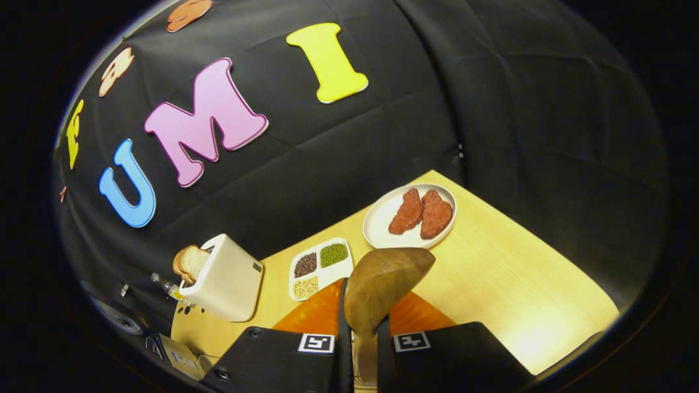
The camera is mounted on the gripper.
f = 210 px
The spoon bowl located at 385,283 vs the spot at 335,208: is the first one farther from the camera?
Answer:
no
